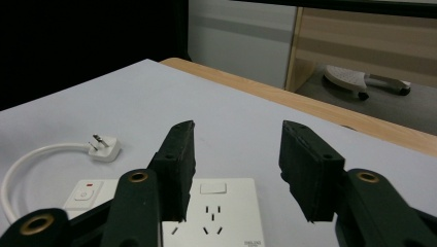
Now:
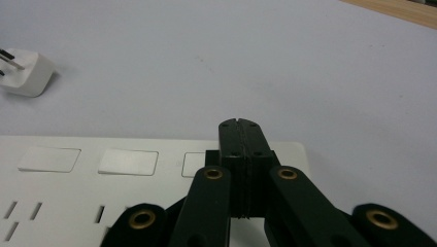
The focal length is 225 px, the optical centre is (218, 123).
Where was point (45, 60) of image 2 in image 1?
[118, 141]
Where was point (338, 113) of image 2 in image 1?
[275, 167]
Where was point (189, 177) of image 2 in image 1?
[203, 194]
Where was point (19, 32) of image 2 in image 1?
[91, 124]
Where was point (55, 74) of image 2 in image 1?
[120, 149]
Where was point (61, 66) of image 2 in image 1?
[122, 144]
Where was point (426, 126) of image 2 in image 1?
hidden
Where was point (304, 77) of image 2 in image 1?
[259, 149]
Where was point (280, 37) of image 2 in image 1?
[247, 127]
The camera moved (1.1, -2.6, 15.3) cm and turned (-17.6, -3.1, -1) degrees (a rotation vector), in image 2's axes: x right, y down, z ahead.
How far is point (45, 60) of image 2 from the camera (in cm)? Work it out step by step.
In image 1: (118, 141)
Lens distortion: small
With the camera's turn undone = (118, 141) rotated by (17.6, 3.1, 1) degrees = (130, 70)
Disparity in x = 130 - 45 = 85 px
Pixels from centre = 130 - 218 = -88 px
Depth = (focal length * move right - pixels from centre * move ahead) / disparity = (225 * 1.1 - (-88) * 15.3) / 85 = (247.5 - (-1346.4)) / 85 = 1593.9 / 85 = 18.8 cm
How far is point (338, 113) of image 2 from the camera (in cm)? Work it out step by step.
In image 1: (275, 167)
Lens distortion: small
With the camera's turn undone = (275, 167) rotated by (17.6, 3.1, 1) degrees = (287, 98)
Disparity in x = 287 - 338 = -51 px
Pixels from centre = 287 - 218 = 69 px
Depth = (focal length * move right - pixels from centre * move ahead) / disparity = (225 * 1.1 - 69 * 15.3) / (-51) = (247.5 - 1055.7) / (-51) = -808.2 / (-51) = 15.8 cm
